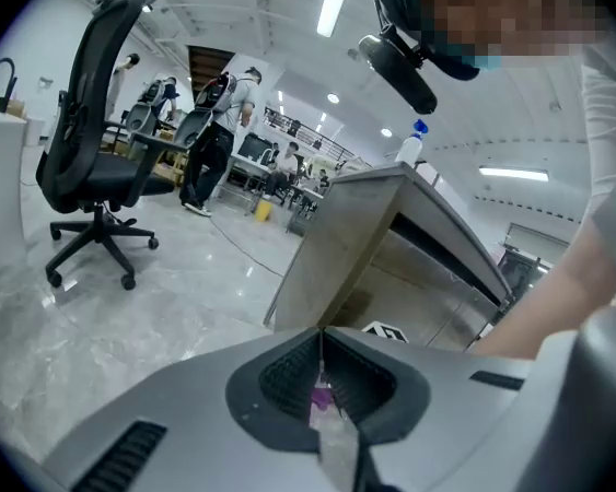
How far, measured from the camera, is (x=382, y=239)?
234 mm

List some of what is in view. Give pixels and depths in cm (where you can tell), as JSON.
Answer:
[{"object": "spray bottle", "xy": [411, 144], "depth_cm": 27.9}, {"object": "cabinet", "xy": [368, 243], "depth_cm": 23.4}, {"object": "black office chair", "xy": [95, 133]}]

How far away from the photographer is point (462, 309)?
0.350 metres

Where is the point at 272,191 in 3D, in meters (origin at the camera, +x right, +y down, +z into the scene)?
(-0.649, -1.000, 2.945)

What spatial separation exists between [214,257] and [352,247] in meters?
1.101

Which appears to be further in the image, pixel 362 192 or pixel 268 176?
pixel 268 176

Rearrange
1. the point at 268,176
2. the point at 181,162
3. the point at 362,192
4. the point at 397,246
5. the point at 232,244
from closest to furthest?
1. the point at 397,246
2. the point at 362,192
3. the point at 232,244
4. the point at 181,162
5. the point at 268,176

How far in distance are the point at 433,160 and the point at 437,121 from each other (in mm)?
1119

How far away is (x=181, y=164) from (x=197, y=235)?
5.770 ft

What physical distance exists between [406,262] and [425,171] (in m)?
6.883

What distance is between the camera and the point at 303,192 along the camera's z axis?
2577mm

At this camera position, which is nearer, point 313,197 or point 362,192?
point 362,192

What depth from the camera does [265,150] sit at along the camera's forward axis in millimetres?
2647

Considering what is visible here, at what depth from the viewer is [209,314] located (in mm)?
667

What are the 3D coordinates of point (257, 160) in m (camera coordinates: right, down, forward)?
(-0.887, -1.501, 2.656)

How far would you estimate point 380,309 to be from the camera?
284mm

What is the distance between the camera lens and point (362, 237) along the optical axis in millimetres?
251

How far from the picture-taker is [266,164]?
273.8cm
